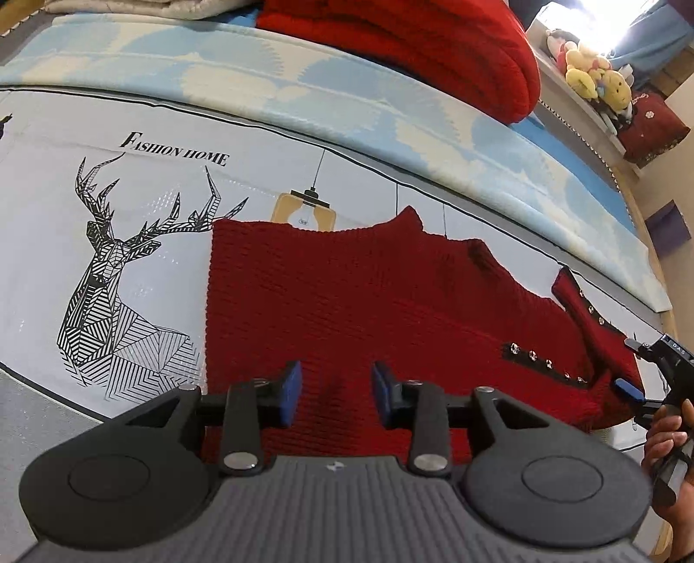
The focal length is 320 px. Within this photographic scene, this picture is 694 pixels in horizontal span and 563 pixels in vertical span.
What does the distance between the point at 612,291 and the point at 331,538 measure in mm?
778

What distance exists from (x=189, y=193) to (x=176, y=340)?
5.37 inches

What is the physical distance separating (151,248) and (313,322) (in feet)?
0.490

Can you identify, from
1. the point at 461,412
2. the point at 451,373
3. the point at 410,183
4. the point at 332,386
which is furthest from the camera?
the point at 410,183

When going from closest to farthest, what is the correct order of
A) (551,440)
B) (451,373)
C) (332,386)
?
(551,440)
(332,386)
(451,373)

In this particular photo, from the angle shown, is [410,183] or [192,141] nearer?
[192,141]

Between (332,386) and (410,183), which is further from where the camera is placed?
(410,183)

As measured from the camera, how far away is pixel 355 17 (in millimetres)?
404

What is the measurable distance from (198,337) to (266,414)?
156 mm

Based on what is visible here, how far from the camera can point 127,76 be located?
11.16 inches

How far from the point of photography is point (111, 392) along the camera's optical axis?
18.7 cm

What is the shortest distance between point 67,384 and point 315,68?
0.509m

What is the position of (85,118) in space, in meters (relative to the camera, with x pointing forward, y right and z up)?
(0.252, -0.295, 0.203)

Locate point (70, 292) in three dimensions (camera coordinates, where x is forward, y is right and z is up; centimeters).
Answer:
(19.9, -21.7, 0.0)

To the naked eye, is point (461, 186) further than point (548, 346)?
Yes

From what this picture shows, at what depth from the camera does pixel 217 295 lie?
0.720 ft

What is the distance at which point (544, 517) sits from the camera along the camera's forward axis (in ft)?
0.128

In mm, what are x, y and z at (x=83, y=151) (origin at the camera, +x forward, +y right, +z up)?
(239, -267, 148)

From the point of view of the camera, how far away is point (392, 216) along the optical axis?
348 millimetres

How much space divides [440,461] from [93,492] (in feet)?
0.242

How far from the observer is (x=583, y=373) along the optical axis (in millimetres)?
361

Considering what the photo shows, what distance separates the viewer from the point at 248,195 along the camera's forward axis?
0.290 m

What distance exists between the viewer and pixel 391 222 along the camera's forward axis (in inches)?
12.16
